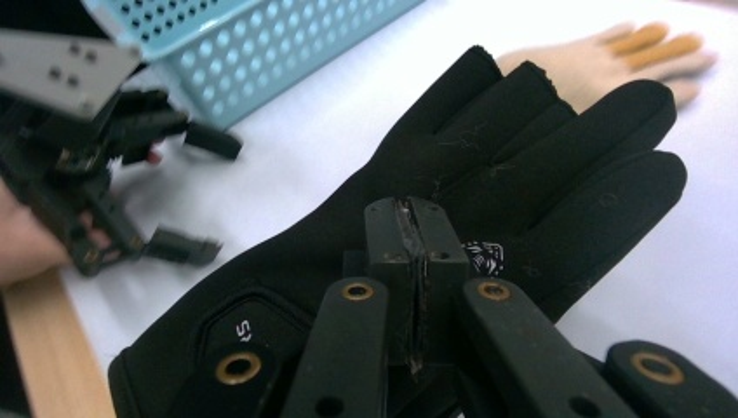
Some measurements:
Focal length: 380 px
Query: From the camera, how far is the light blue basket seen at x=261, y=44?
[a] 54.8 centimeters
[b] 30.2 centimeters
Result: b
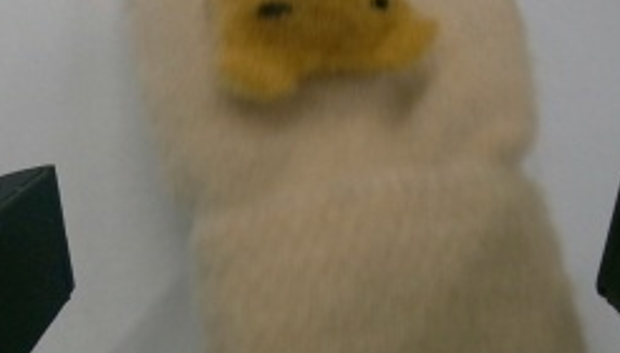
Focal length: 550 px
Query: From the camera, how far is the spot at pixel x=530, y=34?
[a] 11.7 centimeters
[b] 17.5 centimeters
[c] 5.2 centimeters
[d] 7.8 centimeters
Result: b
